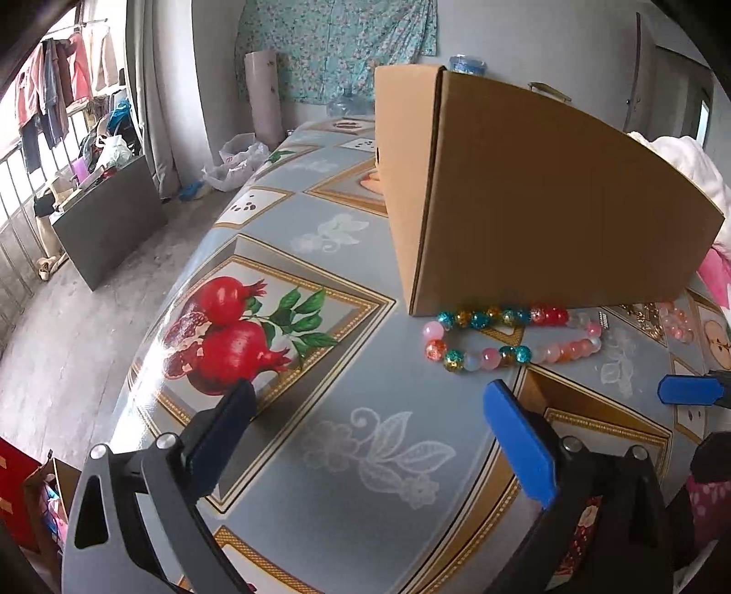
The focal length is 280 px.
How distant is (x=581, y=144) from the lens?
2.98 inches

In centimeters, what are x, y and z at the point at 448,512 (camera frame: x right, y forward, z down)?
(3.1, 8.3, 7.7)

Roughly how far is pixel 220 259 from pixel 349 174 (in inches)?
6.39

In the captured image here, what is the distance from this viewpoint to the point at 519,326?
139 mm

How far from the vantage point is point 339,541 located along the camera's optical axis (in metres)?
0.076

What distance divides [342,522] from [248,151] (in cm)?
170.2

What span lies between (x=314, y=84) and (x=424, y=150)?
2.008 metres

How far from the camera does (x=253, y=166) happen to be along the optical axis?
4.268 ft

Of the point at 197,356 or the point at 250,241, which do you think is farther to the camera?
the point at 250,241

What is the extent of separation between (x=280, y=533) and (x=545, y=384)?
135 mm

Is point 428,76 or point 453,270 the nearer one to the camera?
point 428,76

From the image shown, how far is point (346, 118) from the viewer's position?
493mm

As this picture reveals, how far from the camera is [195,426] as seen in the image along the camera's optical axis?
7.1 cm

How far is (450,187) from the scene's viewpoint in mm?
91

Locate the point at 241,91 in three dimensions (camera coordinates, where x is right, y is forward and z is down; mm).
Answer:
(-822, 1311, -1438)

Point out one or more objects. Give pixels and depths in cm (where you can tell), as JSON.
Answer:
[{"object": "multicoloured bead necklace", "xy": [507, 334]}, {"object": "patterned worktop", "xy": [347, 517], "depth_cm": 8.3}, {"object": "brown cardboard box", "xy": [548, 197], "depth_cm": 9.3}]

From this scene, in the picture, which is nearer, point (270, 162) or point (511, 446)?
point (511, 446)

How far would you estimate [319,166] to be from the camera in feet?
0.939
